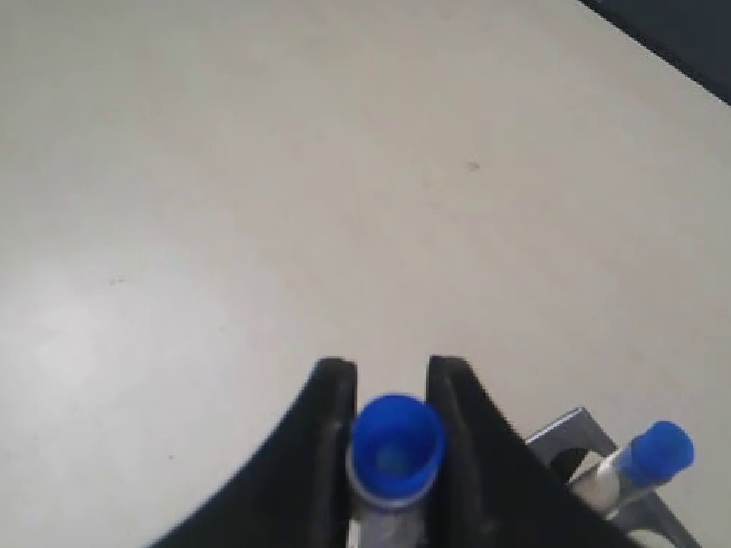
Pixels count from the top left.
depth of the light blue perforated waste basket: not in view
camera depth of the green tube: no green tube visible
true distance the surface at (210, 352) to the held tube at (395, 451): 23.5 cm
camera-nearest of the surface at (696, 475) and the surface at (594, 324): the surface at (696, 475)
